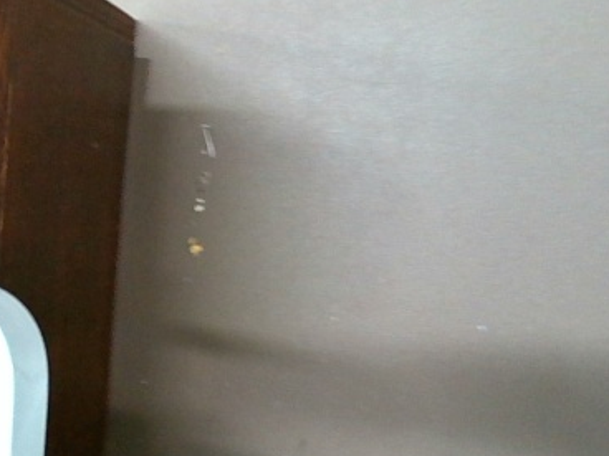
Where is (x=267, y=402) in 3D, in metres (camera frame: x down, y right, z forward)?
(0.072, -0.016, 0.261)

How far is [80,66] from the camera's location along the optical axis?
0.734ft

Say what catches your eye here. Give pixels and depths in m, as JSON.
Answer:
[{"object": "white handle", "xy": [5, 430], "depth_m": 0.117}]

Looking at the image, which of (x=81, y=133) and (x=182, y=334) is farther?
(x=182, y=334)

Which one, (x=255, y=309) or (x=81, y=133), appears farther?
(x=255, y=309)

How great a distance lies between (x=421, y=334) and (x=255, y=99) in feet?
0.370

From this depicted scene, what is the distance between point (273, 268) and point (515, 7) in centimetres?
12.9

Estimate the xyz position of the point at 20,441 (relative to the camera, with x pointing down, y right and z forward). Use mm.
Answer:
(42, -56, 119)

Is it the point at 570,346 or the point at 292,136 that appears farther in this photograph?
the point at 292,136

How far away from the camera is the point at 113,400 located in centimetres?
27.5

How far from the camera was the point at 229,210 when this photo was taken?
10.37 inches

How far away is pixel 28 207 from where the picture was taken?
0.197 meters

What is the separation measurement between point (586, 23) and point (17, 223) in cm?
20.2

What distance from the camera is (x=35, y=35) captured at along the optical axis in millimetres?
194

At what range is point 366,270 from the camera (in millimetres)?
252

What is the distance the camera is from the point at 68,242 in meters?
0.226

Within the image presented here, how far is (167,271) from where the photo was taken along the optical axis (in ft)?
0.885

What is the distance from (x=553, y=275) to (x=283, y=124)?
0.376ft
